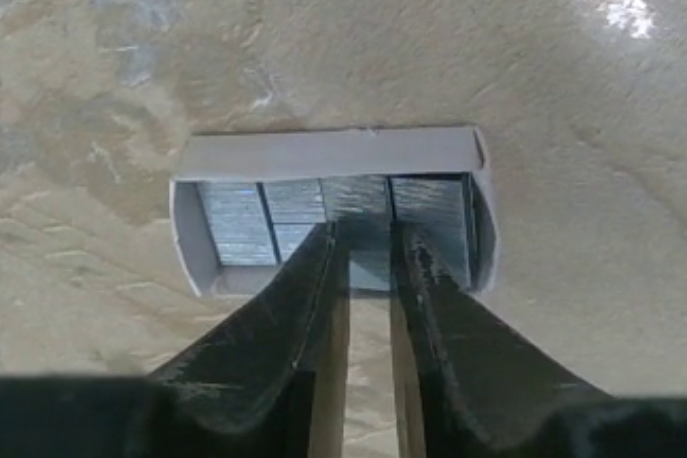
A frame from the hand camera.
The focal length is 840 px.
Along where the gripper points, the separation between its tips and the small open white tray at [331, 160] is 1.1 cm.
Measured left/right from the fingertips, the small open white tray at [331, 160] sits 0.6 cm left.
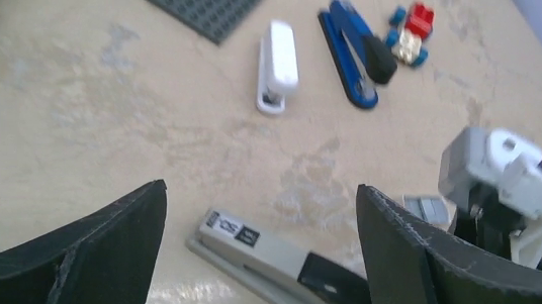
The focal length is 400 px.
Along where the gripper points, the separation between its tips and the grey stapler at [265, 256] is 4.1 cm.
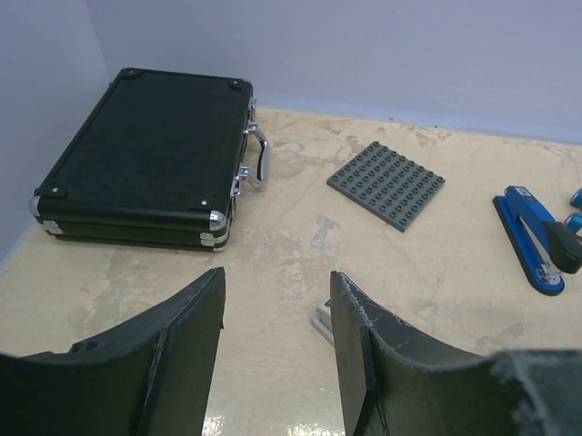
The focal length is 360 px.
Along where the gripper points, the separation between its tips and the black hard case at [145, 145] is 27.8 cm.
